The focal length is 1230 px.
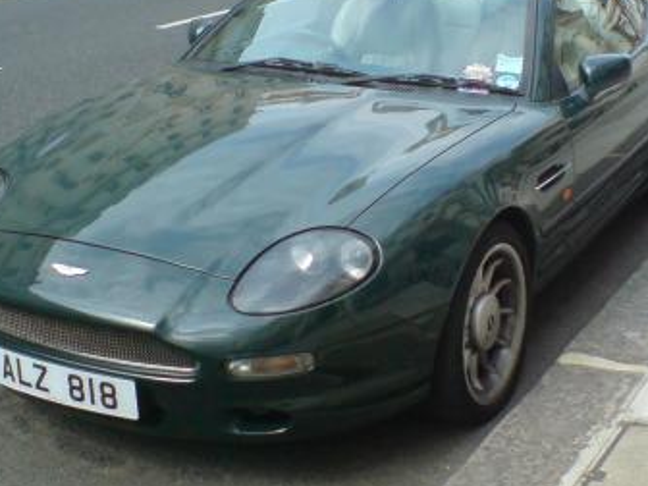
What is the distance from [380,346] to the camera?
350 cm

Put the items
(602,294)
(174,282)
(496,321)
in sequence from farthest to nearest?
(602,294)
(496,321)
(174,282)

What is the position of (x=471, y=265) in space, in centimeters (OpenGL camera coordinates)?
(45, -7, -380)

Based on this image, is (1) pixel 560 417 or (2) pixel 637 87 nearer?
(1) pixel 560 417

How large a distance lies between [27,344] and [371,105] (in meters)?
1.46

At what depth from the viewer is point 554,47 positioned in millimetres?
4645

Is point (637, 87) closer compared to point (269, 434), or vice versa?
point (269, 434)

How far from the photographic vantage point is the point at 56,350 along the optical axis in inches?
140

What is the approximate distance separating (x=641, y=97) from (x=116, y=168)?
247 centimetres

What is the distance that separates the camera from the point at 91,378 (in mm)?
3492

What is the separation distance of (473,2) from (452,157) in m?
1.09

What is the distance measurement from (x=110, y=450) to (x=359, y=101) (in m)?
1.47

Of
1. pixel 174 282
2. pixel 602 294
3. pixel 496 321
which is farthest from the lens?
pixel 602 294

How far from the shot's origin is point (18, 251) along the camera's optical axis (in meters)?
3.69

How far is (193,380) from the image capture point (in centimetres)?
338

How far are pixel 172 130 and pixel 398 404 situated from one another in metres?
1.27

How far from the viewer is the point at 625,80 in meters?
4.84

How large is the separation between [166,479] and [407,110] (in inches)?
58.6

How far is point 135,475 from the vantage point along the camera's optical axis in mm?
3713

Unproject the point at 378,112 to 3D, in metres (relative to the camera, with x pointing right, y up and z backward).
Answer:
(0.19, 0.45, -4.24)

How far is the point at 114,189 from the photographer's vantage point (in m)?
3.83

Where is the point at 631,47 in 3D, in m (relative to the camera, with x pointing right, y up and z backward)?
(1.37, 0.87, -5.42)

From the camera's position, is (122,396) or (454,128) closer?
(122,396)
